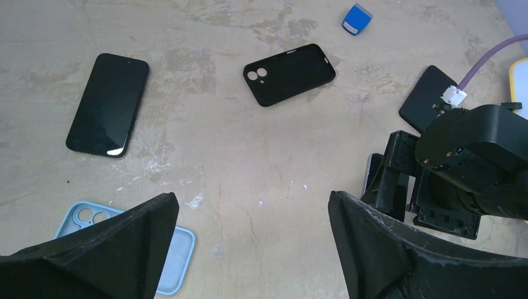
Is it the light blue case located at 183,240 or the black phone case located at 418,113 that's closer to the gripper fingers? The light blue case
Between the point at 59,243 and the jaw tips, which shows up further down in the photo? The point at 59,243
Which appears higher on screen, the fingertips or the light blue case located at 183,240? The fingertips
